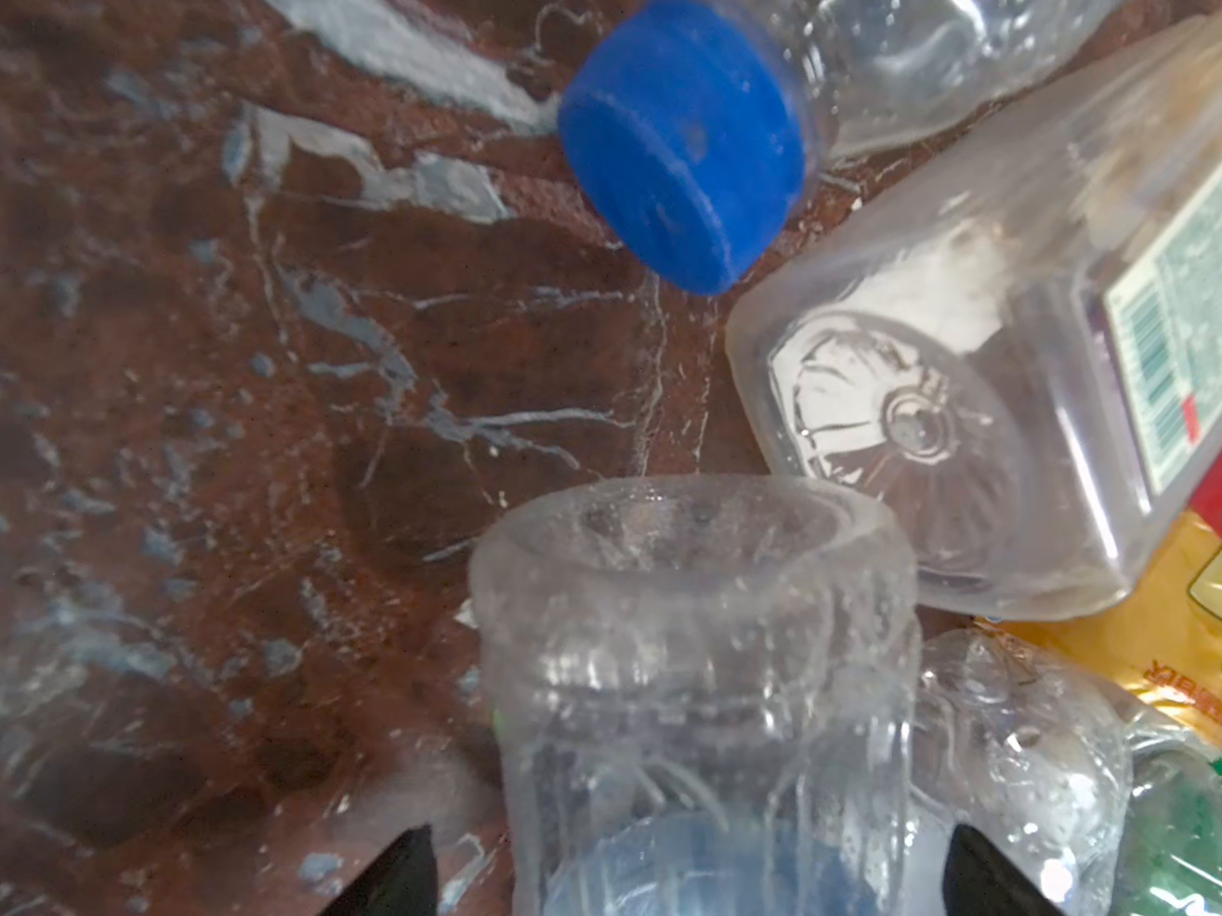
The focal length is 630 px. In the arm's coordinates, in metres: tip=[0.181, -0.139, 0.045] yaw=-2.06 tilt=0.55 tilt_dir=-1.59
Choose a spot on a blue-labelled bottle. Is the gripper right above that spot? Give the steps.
Blue-labelled bottle: at (775, 64)
Spot straight below the gripper: (590, 737)
Offset right in the image: about 0.013 m
Offset up in the image: about 0.103 m
Image right, in the arm's axes = (cos(yaw), sin(yaw)) = (cos(-2.06), sin(-2.06)) = (-0.470, -0.883)
Image up, in the arm's axes = (-sin(yaw), cos(yaw)) = (0.883, -0.470)
Move = offset right * image right + offset up * image up = 0.013 * (-0.470, -0.883) + 0.103 * (0.883, -0.470) = (0.085, -0.060) m
New position = tip + move = (0.181, -0.139) + (0.085, -0.060) = (0.266, -0.199) m
Distance to move = sqrt(0.085^2 + (-0.060)^2) = 0.104 m
Lined up (within 0.02 m)? 0.104 >= 0.02, so no
